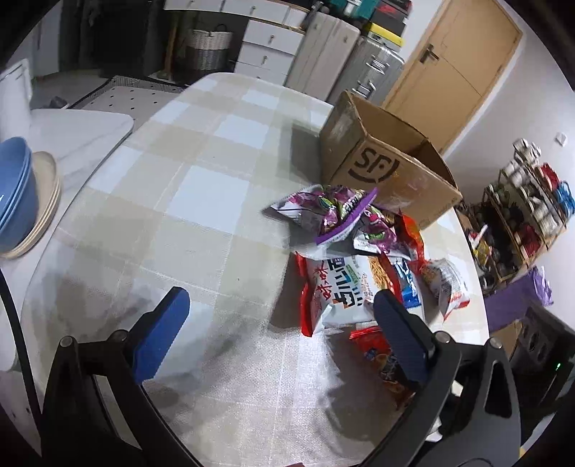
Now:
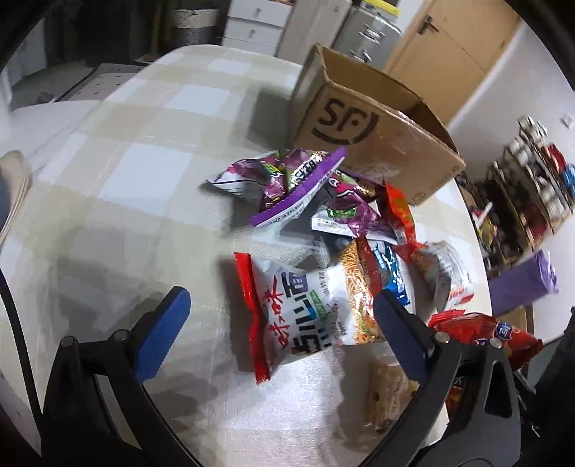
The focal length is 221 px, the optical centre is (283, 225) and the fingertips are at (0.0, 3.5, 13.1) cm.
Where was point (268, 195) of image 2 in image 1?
[326, 222]
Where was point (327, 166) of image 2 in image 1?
[366, 202]
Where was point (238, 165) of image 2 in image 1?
[298, 197]
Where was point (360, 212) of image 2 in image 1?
[386, 235]
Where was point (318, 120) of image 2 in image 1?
[354, 163]
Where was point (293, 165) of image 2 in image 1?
[343, 200]
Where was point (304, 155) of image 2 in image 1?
[349, 192]
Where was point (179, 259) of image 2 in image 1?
[251, 270]
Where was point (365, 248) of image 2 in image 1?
[386, 262]
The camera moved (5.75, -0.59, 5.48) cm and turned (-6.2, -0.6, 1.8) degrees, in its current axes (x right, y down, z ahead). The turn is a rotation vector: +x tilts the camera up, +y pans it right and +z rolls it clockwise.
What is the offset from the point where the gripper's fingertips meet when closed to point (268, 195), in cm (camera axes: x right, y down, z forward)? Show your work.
In image 1: (326, 222)
Lens distortion: small
Without the rotation = (326, 222) rotated by (6.2, 0.6, -1.8) degrees = (328, 197)
Disparity in x = 328 - 268 = 60 px
Pixels from centre = 328 - 283 = 45 px
Depth = (focal length * move right - pixels from centre * move ahead) / disparity = (221 * 5.75 - 45 * 5.48) / 60 = (1270.75 - 246.6) / 60 = 1024.15 / 60 = 17.1 cm
Right of the camera = (x - centre x) * depth / focal length = (268 - 283) * 17.1 / 221 = -1.2 cm
Down from the camera = (y - centre y) * depth / focal length = (195 - 225) * 17.1 / 221 = -2.3 cm
Offset = (right, down, depth) - fingertips = (-1.2, -2.3, 17.1) - (0.0, 3.5, 13.1) = (-1.2, -5.8, 4.0) cm
Between the fingers? no
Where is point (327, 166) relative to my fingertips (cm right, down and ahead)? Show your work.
In image 1: (366, 202)
Lens distortion: too large to triangulate
Estimated depth ~ 17.4 cm
Right of the camera ~ 3.7 cm
Down from the camera ~ -4.8 cm
Offset = (right, down, depth) - fingertips = (3.7, -4.8, 17.4) - (0.0, 3.5, 13.1) = (3.7, -8.3, 4.3) cm
Between the fingers? no
